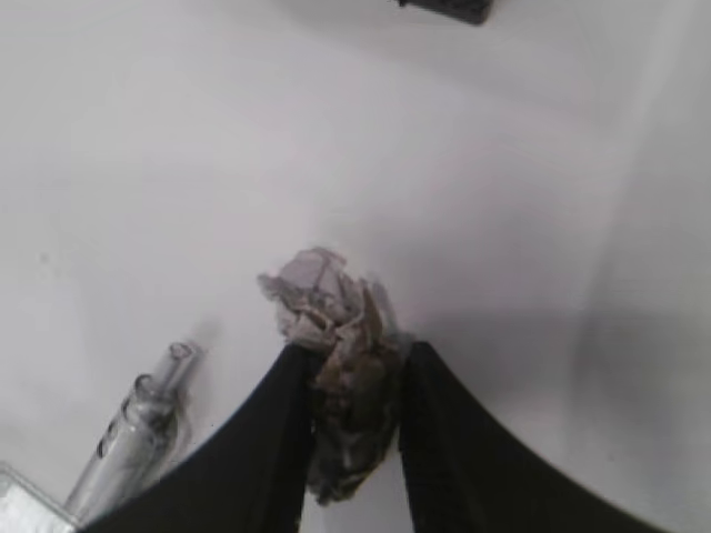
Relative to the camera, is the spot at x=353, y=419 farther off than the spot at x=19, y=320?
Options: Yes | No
No
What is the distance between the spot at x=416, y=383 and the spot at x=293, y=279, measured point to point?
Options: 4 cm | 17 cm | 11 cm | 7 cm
4 cm
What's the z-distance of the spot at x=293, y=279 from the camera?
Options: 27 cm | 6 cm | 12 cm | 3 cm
12 cm
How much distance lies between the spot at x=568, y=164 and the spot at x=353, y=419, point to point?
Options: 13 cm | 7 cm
7 cm
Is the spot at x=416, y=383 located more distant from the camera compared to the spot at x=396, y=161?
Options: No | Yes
No
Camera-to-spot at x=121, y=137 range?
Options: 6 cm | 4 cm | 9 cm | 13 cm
13 cm
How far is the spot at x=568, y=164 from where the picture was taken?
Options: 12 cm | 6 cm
12 cm
